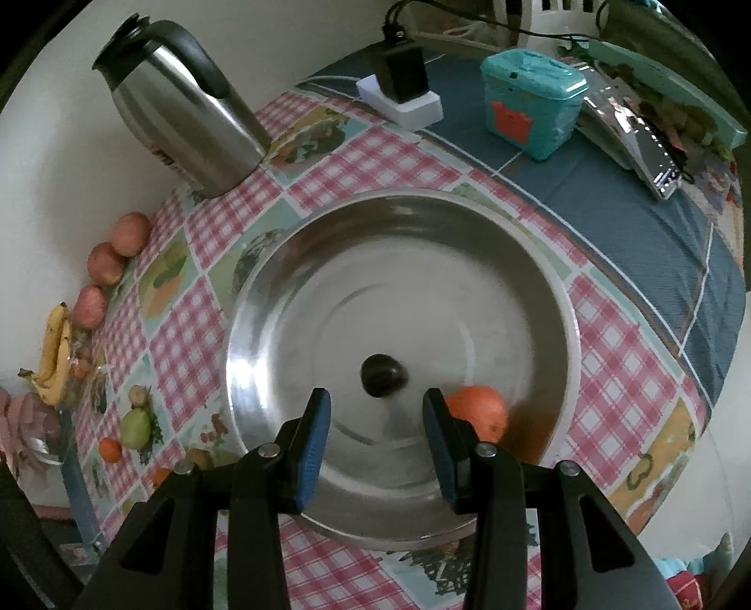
Q1. Hey, could you tell me where the dark plum sits relative to the gripper camera? Give me x, y, z in cm, with the axes defined as x right, y down, z forward.
A1. (0.4, 3.1, 16.9)

Q2. pos of the charger relative to cam, x right, y down, z forward, in cm
A2. (2.5, -22.0, 20.4)

